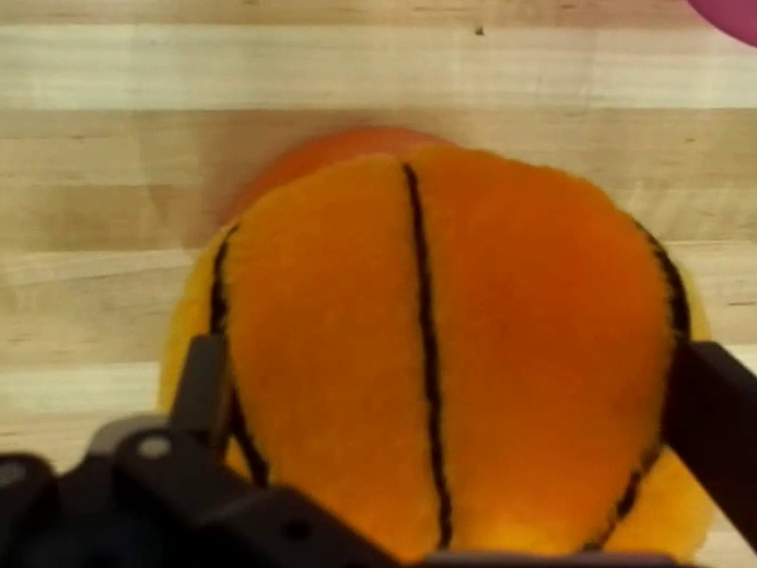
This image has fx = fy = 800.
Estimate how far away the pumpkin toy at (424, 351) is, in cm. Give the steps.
True span ≈ 10.4 cm
Endpoints: (165, 351), (671, 351)
Span in pixels = 671 - 165 = 506 px
Depth = focal length * true span / span in pixels = 800 * 10.4 / 506 = 16.4 cm
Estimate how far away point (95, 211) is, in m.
0.263
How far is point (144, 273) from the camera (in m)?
0.279
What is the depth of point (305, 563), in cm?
8.4
